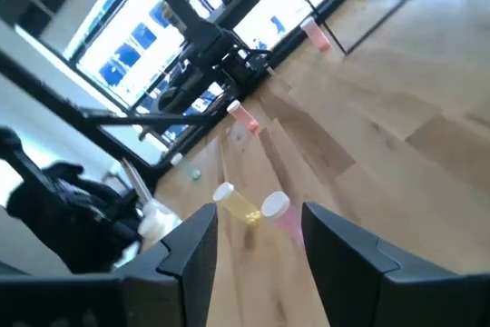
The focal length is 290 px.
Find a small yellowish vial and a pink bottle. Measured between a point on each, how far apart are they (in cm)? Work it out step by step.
Small yellowish vial: at (227, 196), depth ~ 33.8 cm
Pink bottle: at (235, 109), depth ~ 53.6 cm
Offset across the image ~ 13.7 cm
Depth offset = 53.6 - 33.8 = 19.8 cm
Straight-line distance = sqrt(offset across the image**2 + depth offset**2) = sqrt(13.7**2 + 19.8**2) = 24.1 cm
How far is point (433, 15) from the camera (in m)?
0.376
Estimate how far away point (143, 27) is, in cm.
328.0
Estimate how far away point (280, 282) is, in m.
0.280
